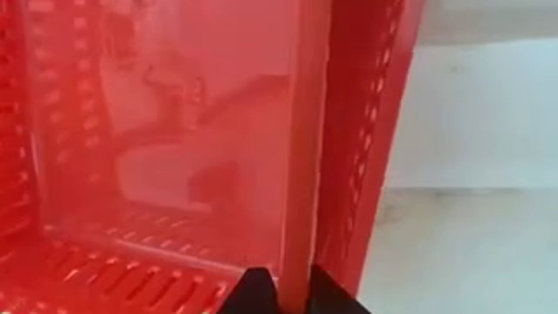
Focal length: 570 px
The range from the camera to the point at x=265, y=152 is 167 mm.
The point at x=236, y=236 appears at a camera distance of 173 mm.
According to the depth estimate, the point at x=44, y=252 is 175 mm from the camera.
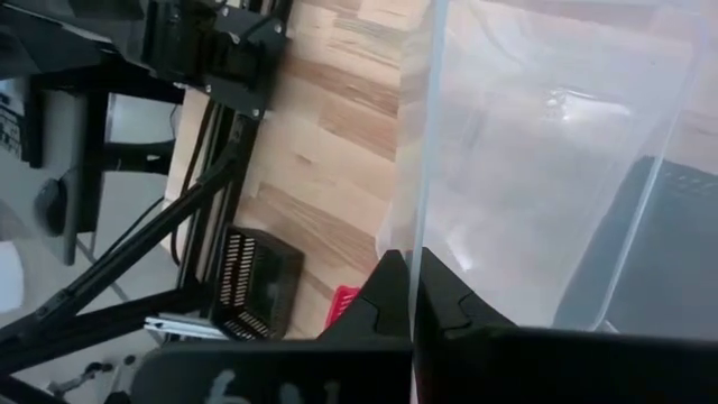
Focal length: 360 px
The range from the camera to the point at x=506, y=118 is 325 mm.
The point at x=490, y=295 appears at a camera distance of 338 mm.
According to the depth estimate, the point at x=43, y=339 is 384 mm from the camera.
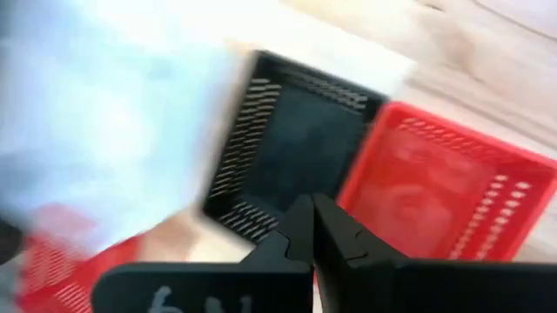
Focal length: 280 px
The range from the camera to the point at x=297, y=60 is 272 mm.
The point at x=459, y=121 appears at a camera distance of 234 mm.
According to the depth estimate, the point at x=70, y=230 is 392 mm from the camera.
